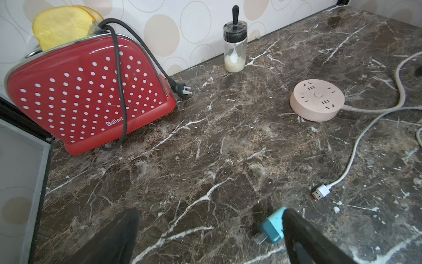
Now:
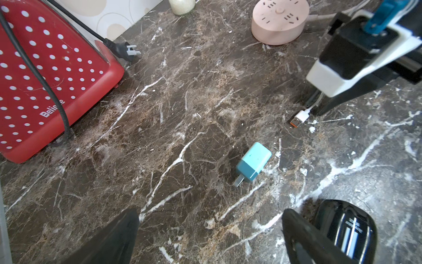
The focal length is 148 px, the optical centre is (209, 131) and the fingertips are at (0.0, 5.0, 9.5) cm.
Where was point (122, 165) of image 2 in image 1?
[154, 185]
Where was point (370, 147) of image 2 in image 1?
[395, 247]
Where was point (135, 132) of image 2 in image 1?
[172, 159]
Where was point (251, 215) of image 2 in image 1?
out of view
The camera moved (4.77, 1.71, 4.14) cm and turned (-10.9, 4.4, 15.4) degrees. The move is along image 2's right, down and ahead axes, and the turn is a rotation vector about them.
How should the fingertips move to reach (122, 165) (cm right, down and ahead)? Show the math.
Match in image 1: (154, 185)
Lens distortion: small
Without the rotation = (154, 185) rotated by (10.9, -4.4, -15.4) degrees = (157, 170)
Parallax in x = 157 − 122 = 35 px
Pixels from centre = 157 − 209 = -52 px
Depth = (focal length × move right − pixels from centre × move ahead) / parallax = (148 × 4.77 − (-52) × 4.14) / 35 = (705.96 − (-215.28)) / 35 = 921.24 / 35 = 26.3 cm
Right of the camera ≈ -15.5 cm
Down from the camera ≈ 5.6 cm
Offset = (right, down, depth) − fingertips = (-15.5, 5.6, 26.3) − (0.0, 5.0, 9.5) = (-15.5, 0.6, 16.8) cm
Is that point where the fingertips would close? no
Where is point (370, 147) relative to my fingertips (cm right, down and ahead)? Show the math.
Match in image 1: (395, 247)
Lens distortion: small, but non-square pixels can throw off triangulation
Depth by eye ≈ 20.6 cm
Right of the camera = (x − centre x) × depth / focal length = (370 − 209) × 20.6 / 148 = 22.4 cm
Down from the camera = (y − centre y) × depth / focal length = (147 − 131) × 20.6 / 148 = 2.2 cm
Offset = (right, down, depth) − fingertips = (22.4, 2.2, 20.6) − (0.0, 5.0, 9.5) = (22.4, -2.8, 11.1) cm
Is that point where the fingertips would close? no
